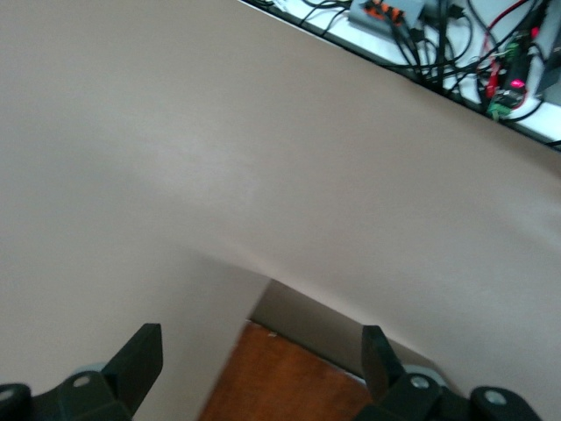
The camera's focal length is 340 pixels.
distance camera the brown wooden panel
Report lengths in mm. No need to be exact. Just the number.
288
